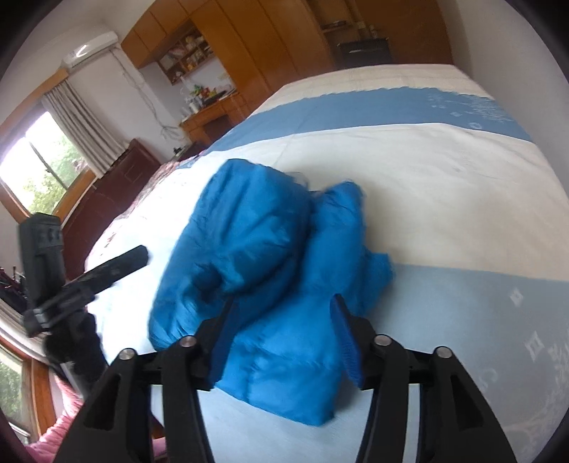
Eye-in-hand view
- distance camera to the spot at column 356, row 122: 16.3 in
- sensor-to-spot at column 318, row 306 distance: 6.2 in
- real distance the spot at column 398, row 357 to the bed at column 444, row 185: 10.5 in
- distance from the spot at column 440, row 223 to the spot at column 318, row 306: 6.8 in
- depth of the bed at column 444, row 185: 8.9 in
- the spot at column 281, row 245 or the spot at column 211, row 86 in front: the spot at column 281, row 245
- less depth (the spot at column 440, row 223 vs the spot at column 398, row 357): the spot at column 398, row 357
